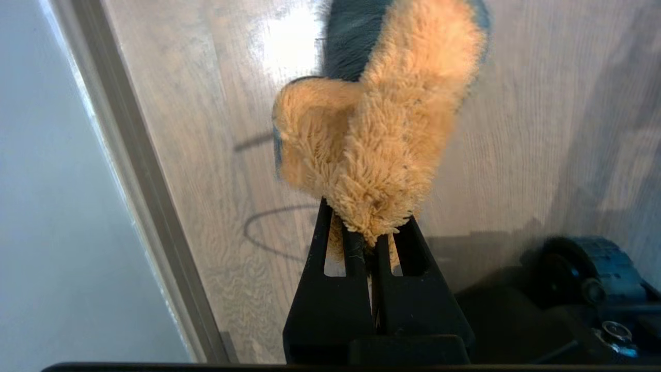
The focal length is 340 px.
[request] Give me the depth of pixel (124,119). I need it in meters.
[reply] about 0.446 m
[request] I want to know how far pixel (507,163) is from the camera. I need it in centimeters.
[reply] about 50.8 cm
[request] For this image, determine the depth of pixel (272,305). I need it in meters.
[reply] about 0.635 m
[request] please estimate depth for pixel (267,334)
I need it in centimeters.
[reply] about 66.9 cm
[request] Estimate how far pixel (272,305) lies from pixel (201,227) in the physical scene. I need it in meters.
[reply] about 0.199 m
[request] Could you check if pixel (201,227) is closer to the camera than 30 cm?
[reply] no
